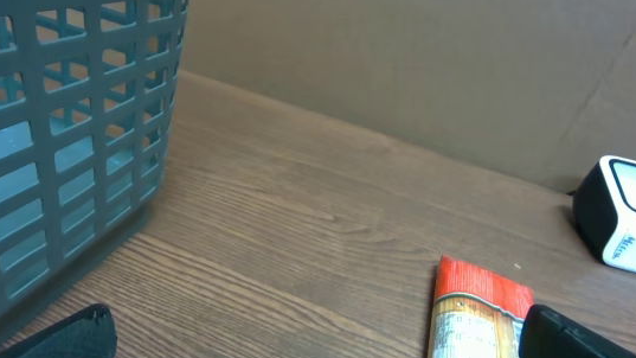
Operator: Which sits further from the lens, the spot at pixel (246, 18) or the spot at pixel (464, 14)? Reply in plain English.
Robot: Of the spot at pixel (464, 14) and the spot at pixel (246, 18), the more distant from the viewpoint is the spot at pixel (246, 18).
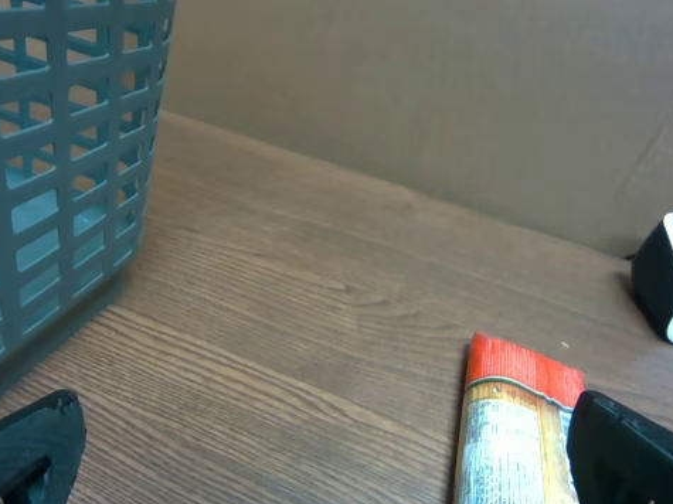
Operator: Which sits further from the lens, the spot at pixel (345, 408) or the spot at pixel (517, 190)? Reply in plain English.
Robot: Of the spot at pixel (517, 190) and the spot at pixel (345, 408), the more distant from the viewpoint is the spot at pixel (517, 190).
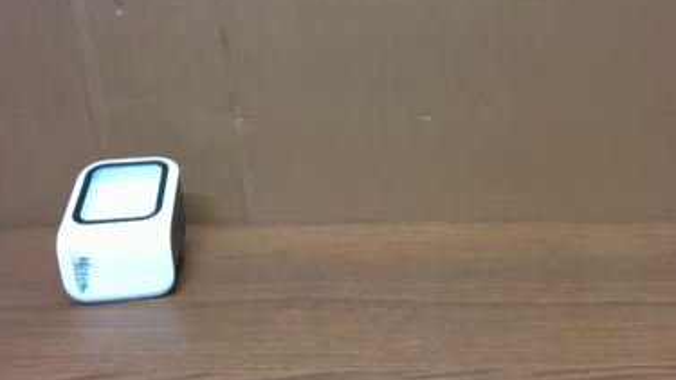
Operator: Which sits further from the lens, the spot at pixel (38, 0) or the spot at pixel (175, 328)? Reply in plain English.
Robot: Of the spot at pixel (175, 328) and the spot at pixel (38, 0), the more distant from the viewpoint is the spot at pixel (38, 0).
